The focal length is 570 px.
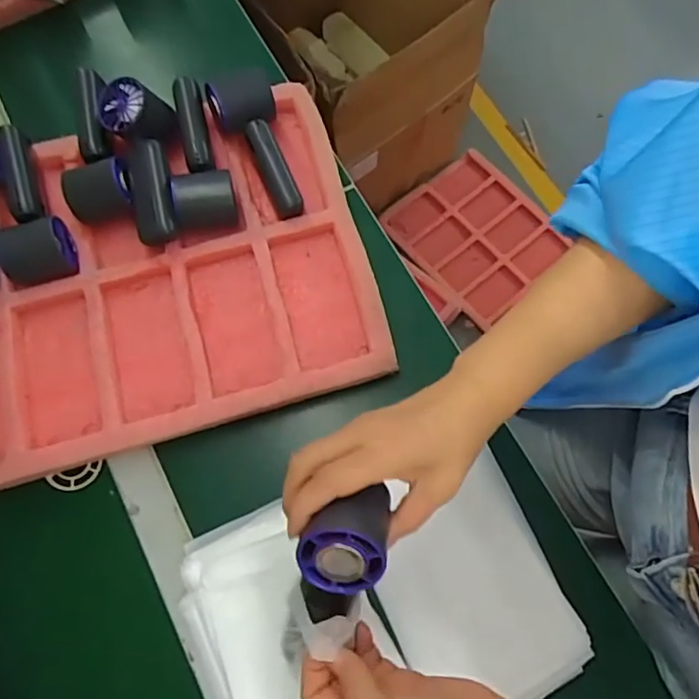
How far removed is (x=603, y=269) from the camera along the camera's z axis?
0.36 metres

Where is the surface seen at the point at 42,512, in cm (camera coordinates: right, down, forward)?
(-30.1, 16.0, 55.9)

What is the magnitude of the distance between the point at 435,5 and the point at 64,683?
4.416 ft

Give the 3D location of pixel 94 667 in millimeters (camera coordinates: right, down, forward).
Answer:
(-241, 301, 541)

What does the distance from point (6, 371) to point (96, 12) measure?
0.44 meters

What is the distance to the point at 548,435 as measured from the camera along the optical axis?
1.916ft

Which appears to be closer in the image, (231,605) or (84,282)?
(231,605)

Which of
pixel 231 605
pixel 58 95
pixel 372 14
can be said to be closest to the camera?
pixel 231 605

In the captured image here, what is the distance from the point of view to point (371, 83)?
3.276ft

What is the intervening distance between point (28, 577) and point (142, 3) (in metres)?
0.63

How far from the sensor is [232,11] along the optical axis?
0.65m

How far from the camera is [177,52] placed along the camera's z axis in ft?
2.22

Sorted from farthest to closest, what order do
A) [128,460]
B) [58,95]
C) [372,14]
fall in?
1. [372,14]
2. [58,95]
3. [128,460]

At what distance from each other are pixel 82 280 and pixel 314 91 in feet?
1.92

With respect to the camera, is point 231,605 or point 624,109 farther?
point 231,605

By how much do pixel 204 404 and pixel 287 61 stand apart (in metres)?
0.64

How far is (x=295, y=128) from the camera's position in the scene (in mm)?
609

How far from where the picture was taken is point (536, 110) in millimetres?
1719

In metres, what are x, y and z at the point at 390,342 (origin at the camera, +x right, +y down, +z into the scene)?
(0.037, -0.007, 0.524)

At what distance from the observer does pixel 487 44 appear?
1.56 meters

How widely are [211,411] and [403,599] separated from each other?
0.24 m

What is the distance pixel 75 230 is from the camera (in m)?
0.56

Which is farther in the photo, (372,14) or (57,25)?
(372,14)
